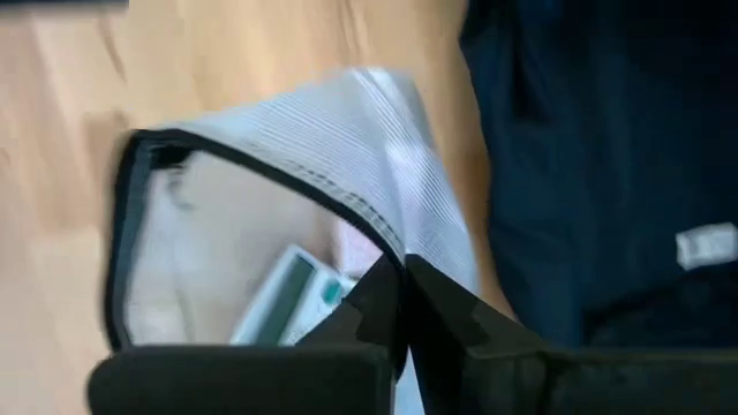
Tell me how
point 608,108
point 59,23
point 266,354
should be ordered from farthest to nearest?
point 608,108, point 59,23, point 266,354

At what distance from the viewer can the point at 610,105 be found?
0.33 metres

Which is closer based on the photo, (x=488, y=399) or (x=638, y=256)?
(x=488, y=399)

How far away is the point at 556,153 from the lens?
0.957ft

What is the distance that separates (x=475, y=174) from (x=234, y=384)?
0.30 metres

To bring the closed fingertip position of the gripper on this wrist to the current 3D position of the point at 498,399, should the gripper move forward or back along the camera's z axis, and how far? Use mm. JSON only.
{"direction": "back", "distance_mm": 61}

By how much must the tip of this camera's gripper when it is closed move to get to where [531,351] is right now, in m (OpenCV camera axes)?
(0.013, 0.002, -0.055)

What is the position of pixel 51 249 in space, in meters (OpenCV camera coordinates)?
(-0.216, 0.028, 0.252)

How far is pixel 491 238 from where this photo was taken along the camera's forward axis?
0.30 m

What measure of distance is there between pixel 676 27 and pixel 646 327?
27.4cm

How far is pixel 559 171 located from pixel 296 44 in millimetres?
225

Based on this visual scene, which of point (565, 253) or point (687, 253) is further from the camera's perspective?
point (687, 253)

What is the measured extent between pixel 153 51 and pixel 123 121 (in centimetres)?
5.2

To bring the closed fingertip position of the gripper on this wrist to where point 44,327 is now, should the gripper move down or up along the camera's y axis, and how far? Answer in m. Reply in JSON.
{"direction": "down", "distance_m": 0.064}

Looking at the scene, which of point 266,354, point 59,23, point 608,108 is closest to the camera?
point 266,354

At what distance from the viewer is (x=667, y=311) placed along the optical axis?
1.142 ft

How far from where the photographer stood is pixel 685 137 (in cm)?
34.6

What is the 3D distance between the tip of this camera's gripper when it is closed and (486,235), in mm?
228

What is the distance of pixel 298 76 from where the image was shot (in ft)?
0.91

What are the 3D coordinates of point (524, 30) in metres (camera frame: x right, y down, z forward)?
(0.116, -0.133, 0.278)

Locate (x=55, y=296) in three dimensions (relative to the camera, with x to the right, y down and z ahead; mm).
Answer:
(-216, 61, 255)

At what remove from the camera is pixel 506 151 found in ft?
0.91

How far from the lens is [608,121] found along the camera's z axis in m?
0.33

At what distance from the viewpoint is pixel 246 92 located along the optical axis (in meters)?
0.27

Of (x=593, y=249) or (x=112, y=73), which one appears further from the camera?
(x=593, y=249)

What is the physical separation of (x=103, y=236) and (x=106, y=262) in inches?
0.71

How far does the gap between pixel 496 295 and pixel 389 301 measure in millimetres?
281
